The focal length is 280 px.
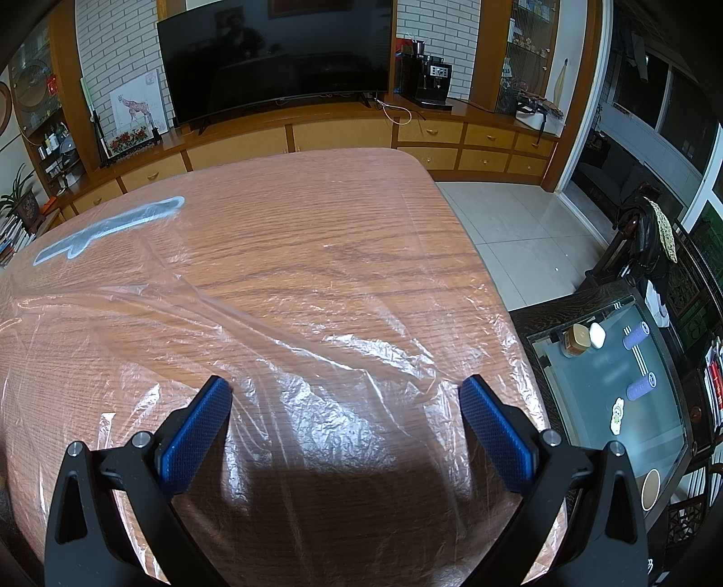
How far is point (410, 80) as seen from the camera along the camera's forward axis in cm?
125.7

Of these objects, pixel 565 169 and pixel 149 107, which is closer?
pixel 149 107

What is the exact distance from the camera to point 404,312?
0.136m

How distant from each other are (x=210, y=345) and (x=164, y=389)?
0.034 metres

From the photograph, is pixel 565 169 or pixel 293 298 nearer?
pixel 293 298

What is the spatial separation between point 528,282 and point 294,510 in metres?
1.447

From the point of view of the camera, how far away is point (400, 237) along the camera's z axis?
0.169m

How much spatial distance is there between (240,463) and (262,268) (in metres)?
0.104

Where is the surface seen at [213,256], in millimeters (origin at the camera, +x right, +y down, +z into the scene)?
(-86, -31, 160)

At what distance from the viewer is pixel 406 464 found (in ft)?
0.313

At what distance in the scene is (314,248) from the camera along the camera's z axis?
0.532 feet

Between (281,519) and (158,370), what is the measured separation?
0.092 metres

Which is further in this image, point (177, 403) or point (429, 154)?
point (429, 154)

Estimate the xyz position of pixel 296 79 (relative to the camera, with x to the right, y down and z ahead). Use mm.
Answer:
(-288, -1236, 1131)

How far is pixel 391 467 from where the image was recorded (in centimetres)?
9.5

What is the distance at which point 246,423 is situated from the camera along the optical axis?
0.341 feet

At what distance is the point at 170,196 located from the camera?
0.210m
